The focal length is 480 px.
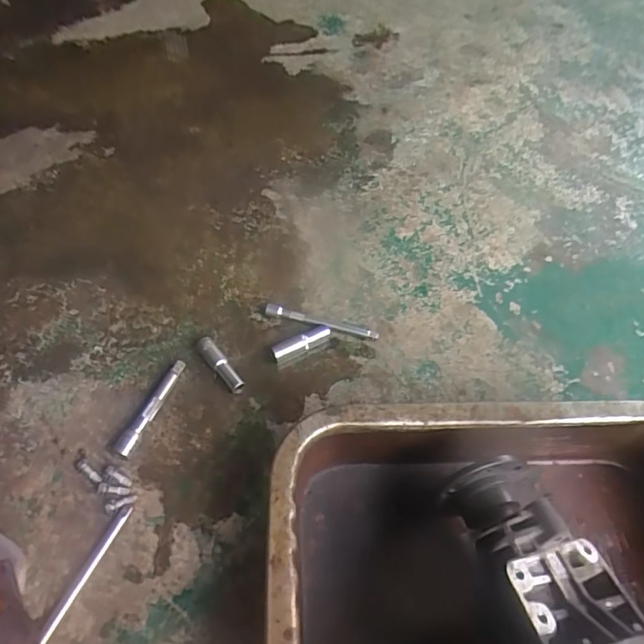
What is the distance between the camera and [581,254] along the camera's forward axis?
73.7cm

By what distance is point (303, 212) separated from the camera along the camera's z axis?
76.6 cm

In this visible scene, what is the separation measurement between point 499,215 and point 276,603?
2.149 feet

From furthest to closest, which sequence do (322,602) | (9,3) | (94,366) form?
(9,3) → (94,366) → (322,602)

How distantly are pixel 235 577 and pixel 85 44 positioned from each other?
1.052 m

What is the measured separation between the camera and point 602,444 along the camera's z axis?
1.671ft

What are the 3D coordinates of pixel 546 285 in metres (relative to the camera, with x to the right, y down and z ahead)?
(0.329, -0.053, 0.705)

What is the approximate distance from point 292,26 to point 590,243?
0.745 m

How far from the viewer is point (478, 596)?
38.1cm

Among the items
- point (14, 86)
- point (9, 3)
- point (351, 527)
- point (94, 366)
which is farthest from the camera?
point (9, 3)

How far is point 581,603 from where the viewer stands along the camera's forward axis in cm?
36.5

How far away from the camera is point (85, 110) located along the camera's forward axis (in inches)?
34.63

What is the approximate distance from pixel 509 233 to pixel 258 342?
17.22 inches

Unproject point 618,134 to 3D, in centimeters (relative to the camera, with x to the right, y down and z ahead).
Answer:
(57.1, -36.1, 92.7)

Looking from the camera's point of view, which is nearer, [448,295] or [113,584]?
[113,584]

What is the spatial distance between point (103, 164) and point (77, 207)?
0.296 feet

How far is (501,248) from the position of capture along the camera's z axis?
73.7cm

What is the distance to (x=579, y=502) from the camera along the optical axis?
1.695 ft

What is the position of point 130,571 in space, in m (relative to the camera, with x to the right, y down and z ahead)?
(-0.184, 0.239, 0.460)

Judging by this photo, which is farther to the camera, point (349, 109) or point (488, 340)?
point (349, 109)

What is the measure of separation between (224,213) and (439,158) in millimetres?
396

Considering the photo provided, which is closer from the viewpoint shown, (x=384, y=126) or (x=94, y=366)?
(x=94, y=366)

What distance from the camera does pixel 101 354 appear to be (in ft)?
1.983
